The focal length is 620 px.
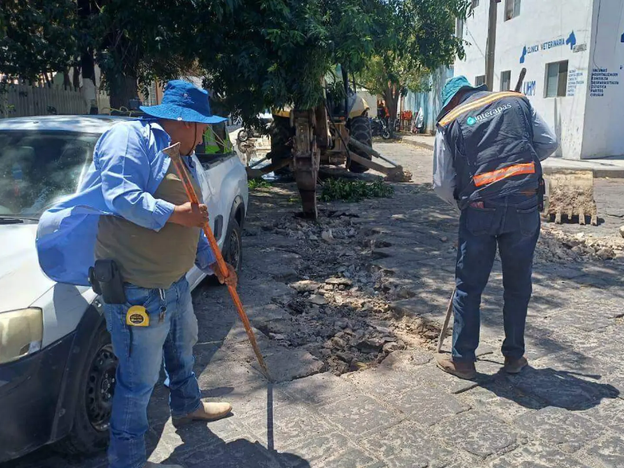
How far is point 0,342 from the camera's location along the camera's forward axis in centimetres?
249

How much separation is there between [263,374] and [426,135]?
24.6m

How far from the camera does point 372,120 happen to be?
2719 cm

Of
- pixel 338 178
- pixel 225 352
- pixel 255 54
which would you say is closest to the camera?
pixel 225 352

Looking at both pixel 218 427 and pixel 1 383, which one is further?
pixel 218 427

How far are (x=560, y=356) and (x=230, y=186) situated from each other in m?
3.07

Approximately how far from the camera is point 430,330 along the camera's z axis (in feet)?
15.4

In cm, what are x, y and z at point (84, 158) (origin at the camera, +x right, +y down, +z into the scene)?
(-135, -45, 376)

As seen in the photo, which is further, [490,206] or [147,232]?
[490,206]

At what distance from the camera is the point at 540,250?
6.73m

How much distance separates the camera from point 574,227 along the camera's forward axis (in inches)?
326

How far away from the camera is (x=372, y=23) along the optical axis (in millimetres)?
7838

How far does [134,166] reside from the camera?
96.9 inches

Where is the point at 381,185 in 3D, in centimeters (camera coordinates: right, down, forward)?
(125, -88, 1112)

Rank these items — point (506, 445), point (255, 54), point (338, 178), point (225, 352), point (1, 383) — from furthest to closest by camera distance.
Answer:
point (338, 178) → point (255, 54) → point (225, 352) → point (506, 445) → point (1, 383)

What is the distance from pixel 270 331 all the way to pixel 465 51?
21941 millimetres

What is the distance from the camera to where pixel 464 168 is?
12.3 feet

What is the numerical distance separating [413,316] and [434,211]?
468 centimetres

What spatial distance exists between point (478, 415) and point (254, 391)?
51.3 inches

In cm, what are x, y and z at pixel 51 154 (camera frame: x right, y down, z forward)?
(-155, -47, 378)

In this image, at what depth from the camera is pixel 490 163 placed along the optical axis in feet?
11.9

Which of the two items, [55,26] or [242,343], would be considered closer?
[242,343]

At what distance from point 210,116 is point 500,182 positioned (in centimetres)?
177
